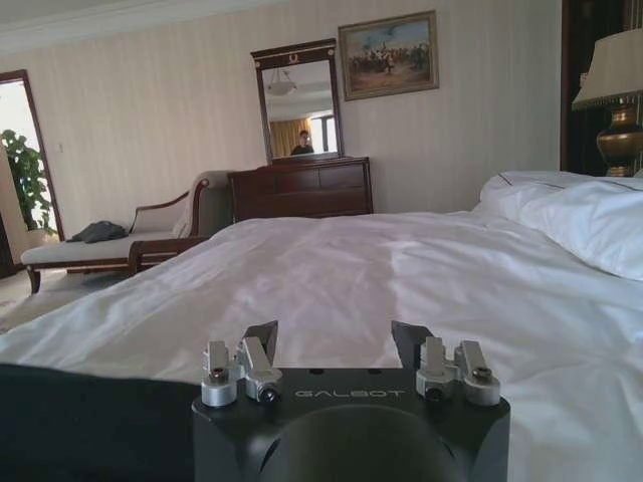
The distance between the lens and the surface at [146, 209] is 381.9 cm.
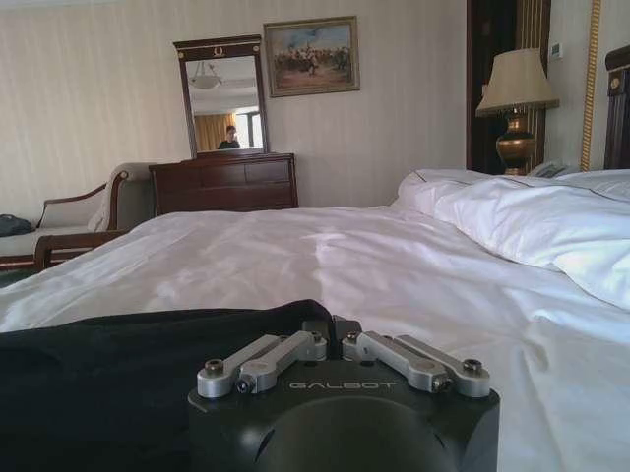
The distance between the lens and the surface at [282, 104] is 343.3 cm.
